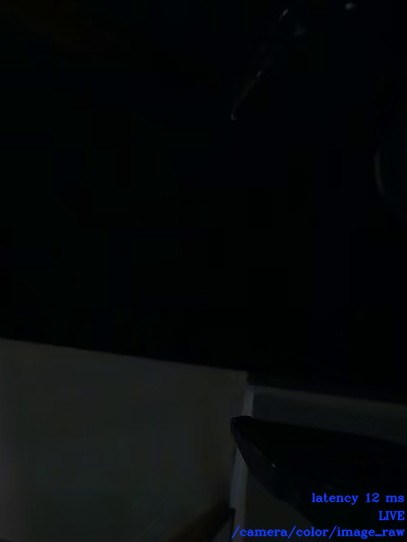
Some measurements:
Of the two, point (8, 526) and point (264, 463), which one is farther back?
point (8, 526)
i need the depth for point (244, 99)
11cm
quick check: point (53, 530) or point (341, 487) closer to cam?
point (341, 487)
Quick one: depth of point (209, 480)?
67cm
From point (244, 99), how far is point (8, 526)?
82cm
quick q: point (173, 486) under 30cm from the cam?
no
